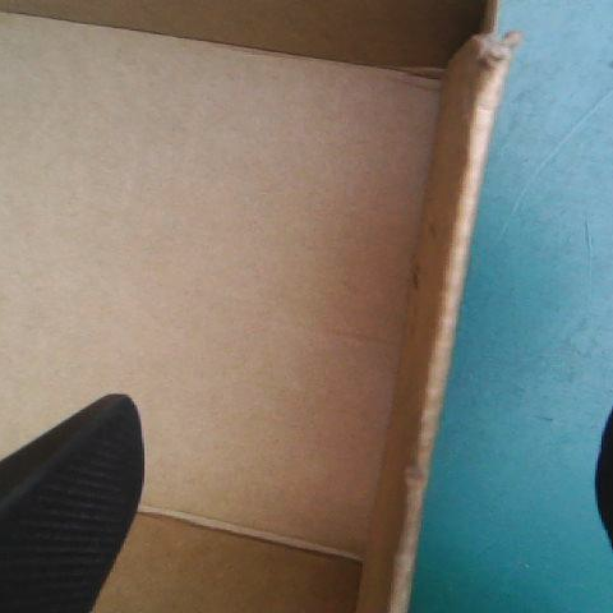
The hand-frame displacement from the fingertips to the box seen at x=217, y=194 is 5.4 centimeters left, 2.1 centimeters up and 11.7 centimeters forward.
